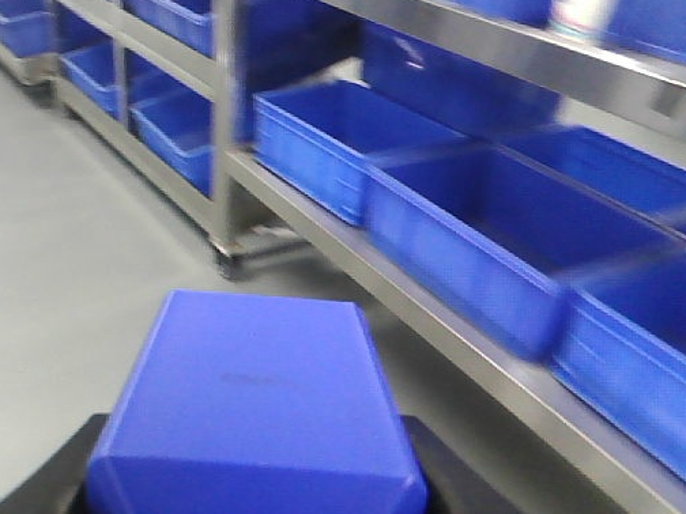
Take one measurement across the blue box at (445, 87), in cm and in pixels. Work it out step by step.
Real size ≈ 47.3 cm
Edge pixels: (362, 54), (538, 124)
Size in pixels = √((538 - 362)² + (124 - 54)²) = 189 px
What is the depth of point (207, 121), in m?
2.405
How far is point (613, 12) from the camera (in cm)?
90.2
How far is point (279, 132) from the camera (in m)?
1.592
